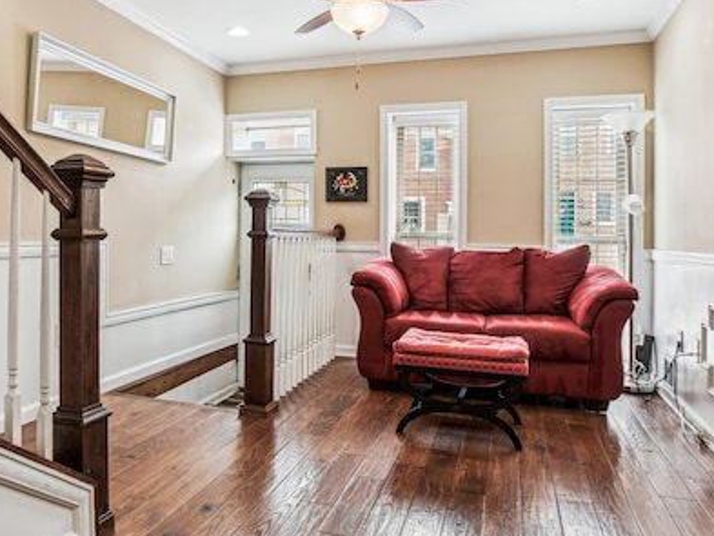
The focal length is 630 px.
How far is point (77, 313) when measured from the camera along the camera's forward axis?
5.92 ft

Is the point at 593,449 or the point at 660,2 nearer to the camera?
the point at 593,449

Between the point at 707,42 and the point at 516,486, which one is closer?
the point at 516,486

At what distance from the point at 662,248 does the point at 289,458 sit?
3.11 meters

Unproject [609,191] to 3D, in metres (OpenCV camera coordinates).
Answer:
(1.89, -0.57, 5.11)

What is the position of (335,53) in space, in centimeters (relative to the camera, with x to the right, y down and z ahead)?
(-20, -176, 531)

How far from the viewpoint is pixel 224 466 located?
2.62 meters

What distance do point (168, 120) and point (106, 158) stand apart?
2.80 ft

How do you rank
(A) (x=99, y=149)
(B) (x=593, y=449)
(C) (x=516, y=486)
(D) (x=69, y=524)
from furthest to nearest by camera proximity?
(A) (x=99, y=149) > (B) (x=593, y=449) > (C) (x=516, y=486) > (D) (x=69, y=524)

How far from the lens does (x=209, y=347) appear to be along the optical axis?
511 cm

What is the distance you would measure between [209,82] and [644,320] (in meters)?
3.86

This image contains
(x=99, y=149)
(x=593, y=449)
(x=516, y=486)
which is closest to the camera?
(x=516, y=486)

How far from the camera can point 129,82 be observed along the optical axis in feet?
13.3

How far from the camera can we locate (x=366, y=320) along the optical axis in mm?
4128

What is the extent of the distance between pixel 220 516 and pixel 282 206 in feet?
12.5

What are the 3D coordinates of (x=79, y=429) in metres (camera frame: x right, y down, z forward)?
(-0.84, 0.49, 1.81)

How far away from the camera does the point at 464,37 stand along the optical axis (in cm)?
496

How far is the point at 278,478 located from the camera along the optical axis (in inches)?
98.9

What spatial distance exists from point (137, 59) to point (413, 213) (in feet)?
8.18

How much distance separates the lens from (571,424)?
11.6 ft

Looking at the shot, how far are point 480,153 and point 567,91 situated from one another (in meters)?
0.75

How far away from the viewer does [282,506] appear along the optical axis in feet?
7.39

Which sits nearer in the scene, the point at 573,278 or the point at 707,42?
the point at 707,42
